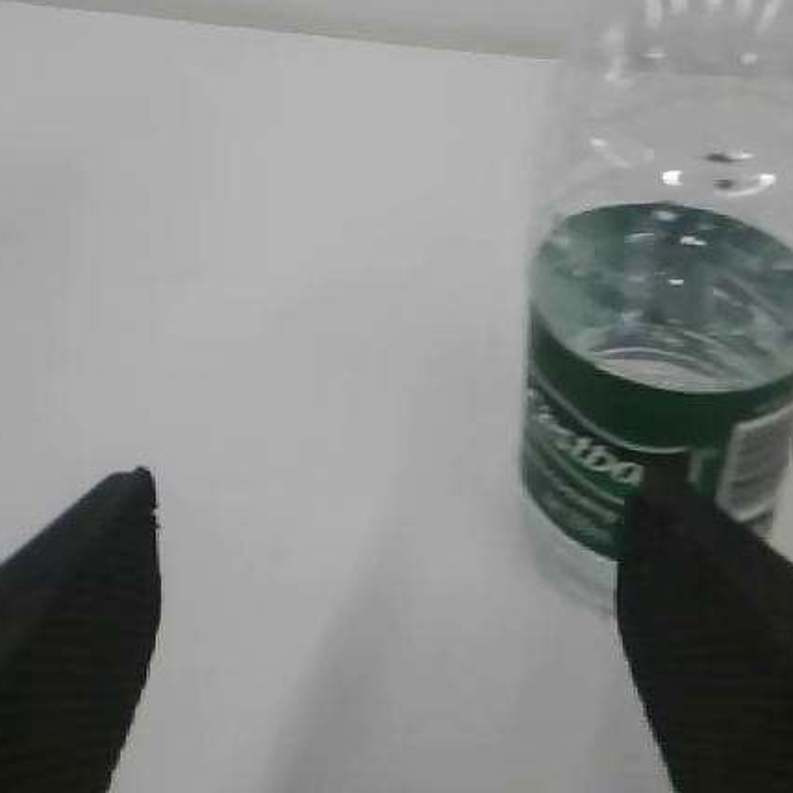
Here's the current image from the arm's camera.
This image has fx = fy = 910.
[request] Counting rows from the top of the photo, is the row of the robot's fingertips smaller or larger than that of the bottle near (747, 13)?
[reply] larger
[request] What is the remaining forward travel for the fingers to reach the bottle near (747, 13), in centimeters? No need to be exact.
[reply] 35 cm
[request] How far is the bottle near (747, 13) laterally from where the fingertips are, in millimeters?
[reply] right 181 mm
